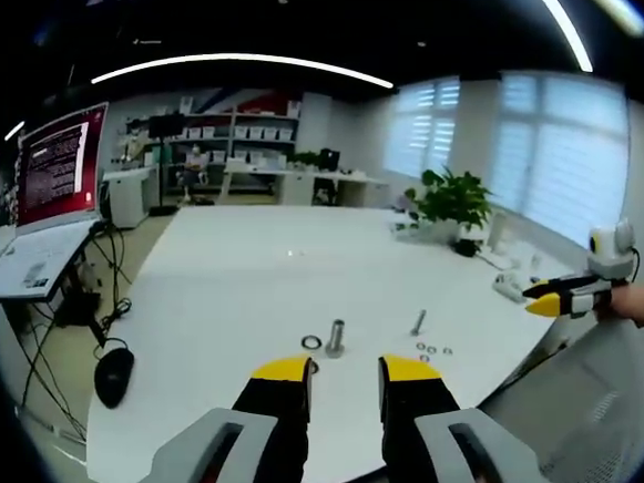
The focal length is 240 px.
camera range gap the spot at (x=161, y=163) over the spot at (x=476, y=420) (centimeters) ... 293.8
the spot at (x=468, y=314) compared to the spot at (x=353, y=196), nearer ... spot at (x=468, y=314)
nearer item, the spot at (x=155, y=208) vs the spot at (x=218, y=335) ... spot at (x=218, y=335)
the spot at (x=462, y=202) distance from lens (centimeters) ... 87.5
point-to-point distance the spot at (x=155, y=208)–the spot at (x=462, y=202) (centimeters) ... 402.2
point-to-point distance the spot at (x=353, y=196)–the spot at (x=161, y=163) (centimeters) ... 330.5
